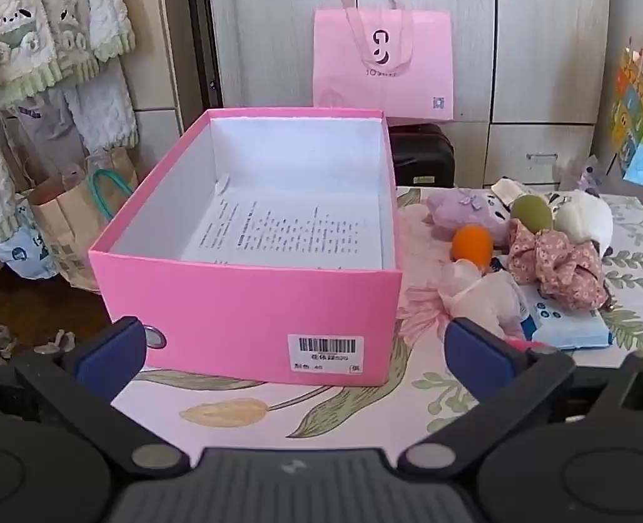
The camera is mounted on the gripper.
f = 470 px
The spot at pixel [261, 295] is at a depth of 0.29 metres.
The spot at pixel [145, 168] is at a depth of 1.38 metres.
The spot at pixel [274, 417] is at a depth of 0.31 metres.
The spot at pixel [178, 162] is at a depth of 0.44 metres.
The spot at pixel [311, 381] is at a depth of 0.33 metres.
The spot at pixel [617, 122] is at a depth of 0.89 metres.
